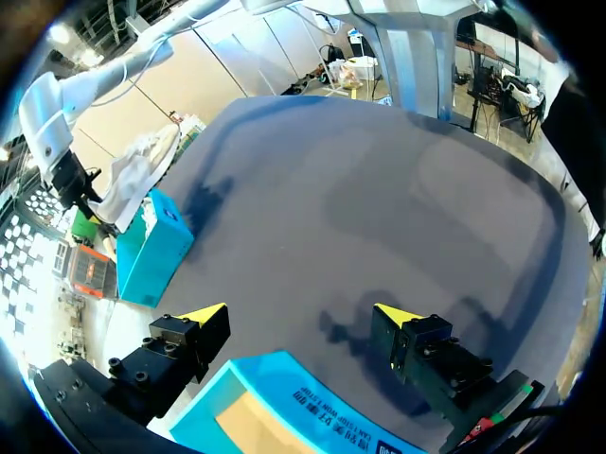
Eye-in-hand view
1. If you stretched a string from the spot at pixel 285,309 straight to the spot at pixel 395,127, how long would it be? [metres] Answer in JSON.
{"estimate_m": 0.49}
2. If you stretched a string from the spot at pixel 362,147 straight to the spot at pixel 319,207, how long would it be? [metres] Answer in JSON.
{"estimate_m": 0.19}
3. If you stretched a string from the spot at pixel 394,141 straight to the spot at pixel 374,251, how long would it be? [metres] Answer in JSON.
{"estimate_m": 0.27}
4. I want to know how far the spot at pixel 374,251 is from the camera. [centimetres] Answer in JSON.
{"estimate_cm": 33}
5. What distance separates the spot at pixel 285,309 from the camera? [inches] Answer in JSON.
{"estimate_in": 14}
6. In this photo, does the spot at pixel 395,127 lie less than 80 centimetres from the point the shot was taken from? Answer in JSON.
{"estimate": true}
